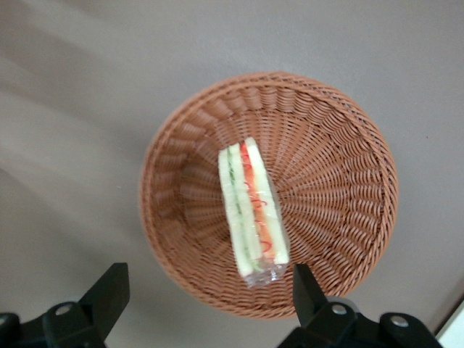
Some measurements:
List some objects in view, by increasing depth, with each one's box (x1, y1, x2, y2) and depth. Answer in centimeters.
- wrapped sandwich: [218, 138, 289, 286]; 26.4 cm
- brown wicker basket: [140, 72, 397, 318]; 34.6 cm

